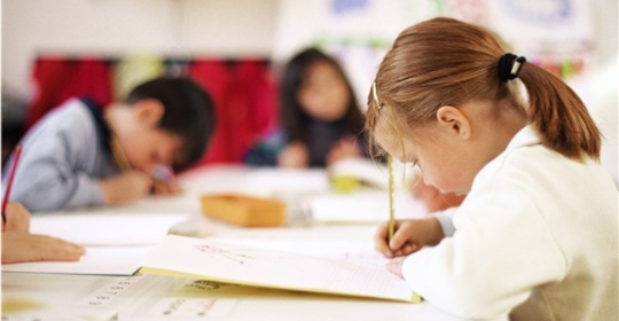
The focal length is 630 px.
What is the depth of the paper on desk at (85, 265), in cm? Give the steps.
Edge pixels: (2, 264), (140, 264)
Actual size ≈ 17.1 cm
Apparent size = 140 - 2 = 138 px
Depth = focal length × actual size / apparent size = 630 × 17.1 / 138 = 78.1 cm
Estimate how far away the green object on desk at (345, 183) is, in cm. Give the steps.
Edge pixels: (330, 184), (360, 184)
Actual size ≈ 8.0 cm
Apparent size = 360 - 330 = 30 px
Depth = focal length × actual size / apparent size = 630 × 8.0 / 30 = 168.0 cm
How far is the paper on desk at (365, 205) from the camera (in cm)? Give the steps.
Edge pixels: (309, 211), (424, 207)
Actual size ≈ 23.8 cm
Apparent size = √((424 - 309)² + (211 - 207)²) = 115 px
Depth = focal length × actual size / apparent size = 630 × 23.8 / 115 = 130.4 cm
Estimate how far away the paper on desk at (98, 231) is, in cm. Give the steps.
Edge pixels: (30, 221), (183, 221)
Actual size ≈ 26.0 cm
Apparent size = 183 - 30 = 153 px
Depth = focal length × actual size / apparent size = 630 × 26.0 / 153 = 107.1 cm
